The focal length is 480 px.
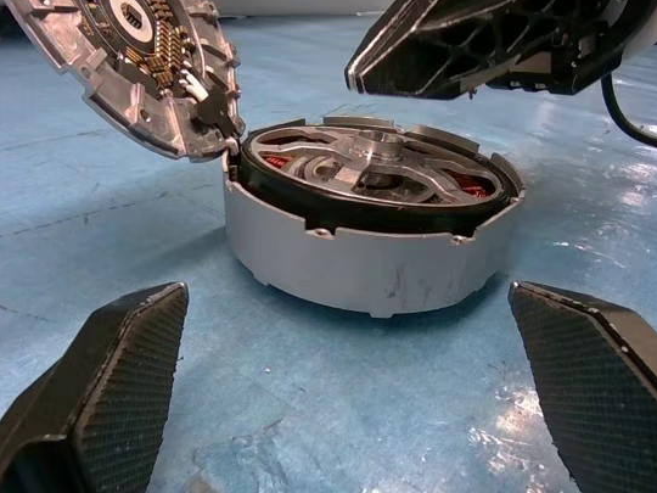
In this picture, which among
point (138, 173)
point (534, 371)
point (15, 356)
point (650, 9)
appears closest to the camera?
point (534, 371)

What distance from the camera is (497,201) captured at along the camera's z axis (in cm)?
13.3

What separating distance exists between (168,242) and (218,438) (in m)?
0.09

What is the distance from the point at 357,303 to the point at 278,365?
28 mm

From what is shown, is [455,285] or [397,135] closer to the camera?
[455,285]

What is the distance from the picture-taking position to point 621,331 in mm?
72

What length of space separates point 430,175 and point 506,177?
0.02m

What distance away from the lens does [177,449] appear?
3.92 inches

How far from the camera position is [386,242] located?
0.12 m

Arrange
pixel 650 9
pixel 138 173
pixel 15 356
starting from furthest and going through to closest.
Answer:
pixel 138 173, pixel 650 9, pixel 15 356

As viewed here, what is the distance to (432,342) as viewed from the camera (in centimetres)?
13.5

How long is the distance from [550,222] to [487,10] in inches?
4.32

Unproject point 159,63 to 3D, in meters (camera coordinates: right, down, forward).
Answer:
(-0.051, -0.055, 0.143)

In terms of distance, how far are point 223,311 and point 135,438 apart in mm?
66

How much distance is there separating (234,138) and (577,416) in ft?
0.42

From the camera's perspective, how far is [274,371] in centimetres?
12.1

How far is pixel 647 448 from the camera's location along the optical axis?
6.2 cm

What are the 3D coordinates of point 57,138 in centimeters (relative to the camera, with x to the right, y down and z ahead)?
(-14.5, -5.8, 24.9)

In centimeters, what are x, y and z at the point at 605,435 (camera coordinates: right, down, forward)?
(4.1, 2.8, 7.1)

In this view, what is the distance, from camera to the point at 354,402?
11.5 centimetres

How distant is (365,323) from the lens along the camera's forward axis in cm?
14.0

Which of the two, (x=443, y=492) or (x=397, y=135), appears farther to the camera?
(x=397, y=135)
